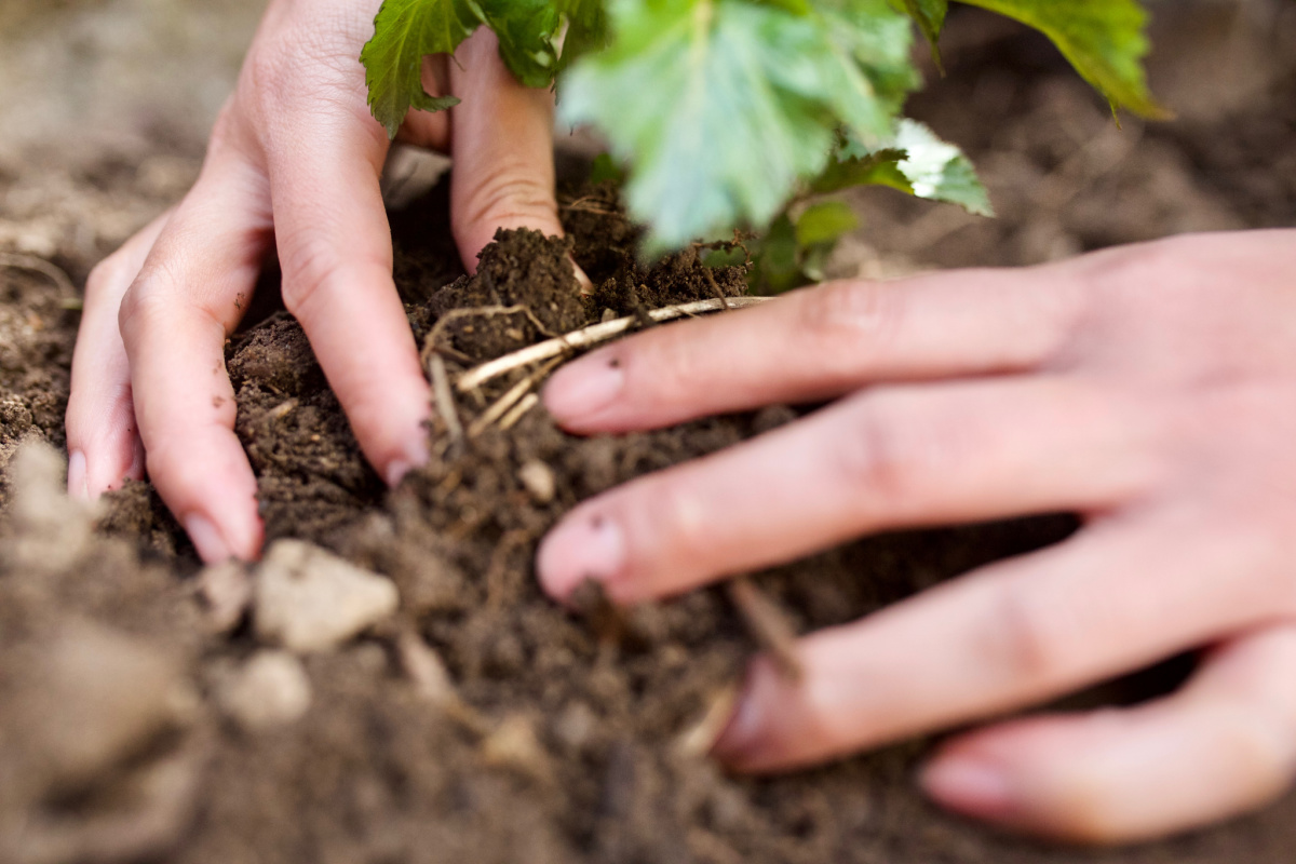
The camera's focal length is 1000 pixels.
Tell me if the pebble at [316, 598] is nearer to the camera than 60 millimetres. True or false?
false
Depth reading at the spot at pixel [1015, 435]? A rough figure will do. Spell it out.
one hundred eighteen millimetres
I want to know how far the spot at pixel [751, 408] is from the camera. A rough figure will do. Spell it out.
one hundred thirty-five millimetres
Is the green leaf at [908, 169] more than 88 millimetres from where the picture was taken? True or false?
true
What's the camera's distance to the root at [592, 338]? A rough figure will do. Spell it out.
one hundred forty-two millimetres
